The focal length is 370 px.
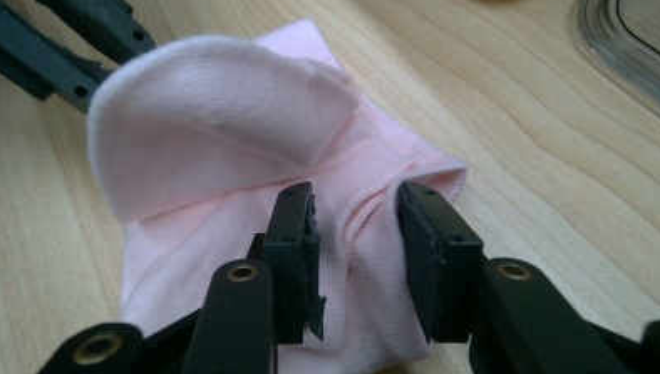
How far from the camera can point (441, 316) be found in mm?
66

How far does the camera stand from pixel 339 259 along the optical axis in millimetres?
94

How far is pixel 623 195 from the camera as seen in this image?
0.117m

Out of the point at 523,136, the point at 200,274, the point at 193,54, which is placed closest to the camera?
the point at 193,54

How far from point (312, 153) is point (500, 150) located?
6.8 cm

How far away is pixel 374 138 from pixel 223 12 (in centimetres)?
9.8

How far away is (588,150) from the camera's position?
0.124 meters

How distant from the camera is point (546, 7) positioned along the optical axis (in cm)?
15.1

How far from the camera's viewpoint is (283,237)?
0.221ft

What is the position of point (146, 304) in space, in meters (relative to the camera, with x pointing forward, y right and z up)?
(0.091, -0.046, -0.030)

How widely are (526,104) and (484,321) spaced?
0.327 ft

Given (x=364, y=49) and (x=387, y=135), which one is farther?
(x=364, y=49)

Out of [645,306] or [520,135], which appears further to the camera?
[520,135]

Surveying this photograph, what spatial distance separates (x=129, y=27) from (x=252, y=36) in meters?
0.053

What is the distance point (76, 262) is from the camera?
0.376ft

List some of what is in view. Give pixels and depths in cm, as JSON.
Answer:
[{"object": "cloth", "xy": [221, 138], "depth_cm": 8.7}]

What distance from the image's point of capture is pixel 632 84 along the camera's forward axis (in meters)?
0.134

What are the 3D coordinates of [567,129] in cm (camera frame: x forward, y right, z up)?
(12.8, 8.3, 2.0)
